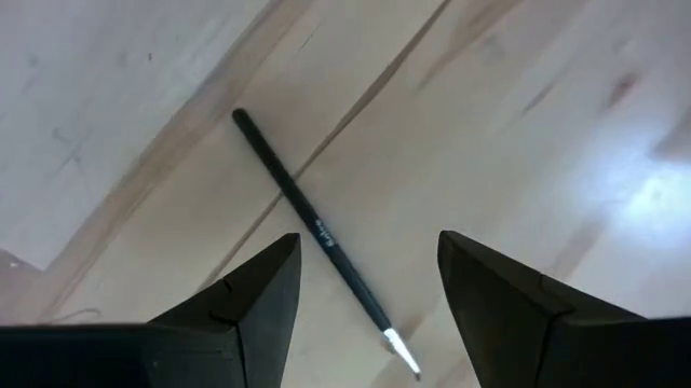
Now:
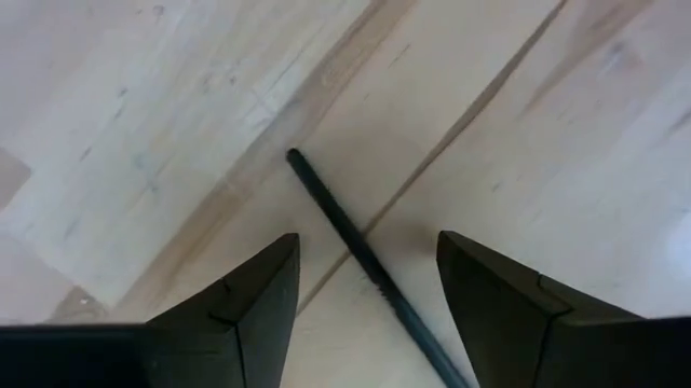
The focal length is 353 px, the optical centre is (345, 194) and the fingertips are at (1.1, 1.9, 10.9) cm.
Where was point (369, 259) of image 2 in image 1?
[302, 203]
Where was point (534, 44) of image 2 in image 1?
[426, 33]
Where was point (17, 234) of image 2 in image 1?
out of view
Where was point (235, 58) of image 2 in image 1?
[151, 36]
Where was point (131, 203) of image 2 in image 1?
[54, 173]
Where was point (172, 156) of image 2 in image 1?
[94, 128]
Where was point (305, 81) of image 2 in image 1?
[220, 61]
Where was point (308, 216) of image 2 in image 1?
[247, 167]
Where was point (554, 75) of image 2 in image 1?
[440, 61]
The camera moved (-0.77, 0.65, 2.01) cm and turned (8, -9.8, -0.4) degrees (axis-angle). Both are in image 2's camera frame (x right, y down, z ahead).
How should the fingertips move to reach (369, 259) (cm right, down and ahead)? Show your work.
Same point in image 1: (302, 203)
Lens distortion: small
With the camera's turn undone = (302, 203) rotated by (-8, 9.8, 0.4) degrees = (362, 253)
Shift in x = 362 - 369 = -7 px, too small to triangulate
Depth by eye ≈ 11.6 cm
Right of the camera = (x - centre x) × depth / focal length = (369 - 345) × 11.6 / 353 = 0.8 cm
Down from the camera = (y - centre y) × depth / focal length = (259 - 194) × 11.6 / 353 = 2.1 cm
Offset = (right, down, depth) - fingertips = (0.8, 2.1, 11.6) - (1.1, 1.9, 10.9) = (-0.3, 0.2, 0.7) cm
Between the fingers? maybe
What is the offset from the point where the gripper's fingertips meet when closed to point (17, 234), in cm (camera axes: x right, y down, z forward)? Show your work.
Same point in image 1: out of view, so can't triangulate
Depth by eye ≈ 10.9 cm
Right of the camera ≈ -10.3 cm
Down from the camera ≈ 1.3 cm
Offset = (right, down, depth) - fingertips = (-10.3, 1.3, 10.9) - (1.1, 1.9, 10.9) = (-11.4, -0.6, 0.0) cm
Between the fingers? no
